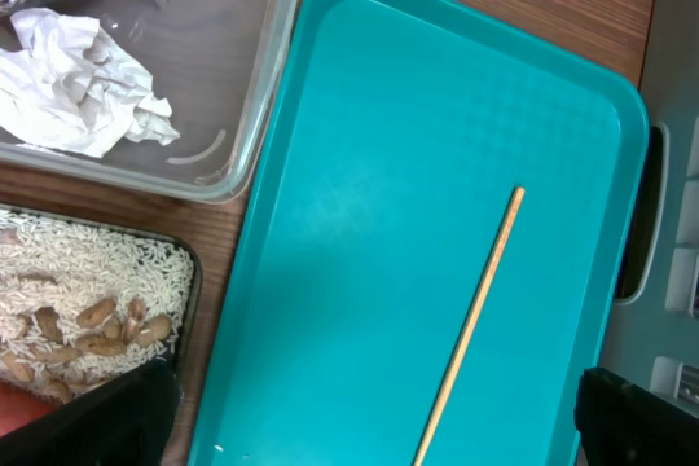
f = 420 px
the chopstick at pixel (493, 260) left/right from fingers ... right: 92 mm
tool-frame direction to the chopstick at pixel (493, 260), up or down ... down
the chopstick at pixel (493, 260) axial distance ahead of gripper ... 220 mm
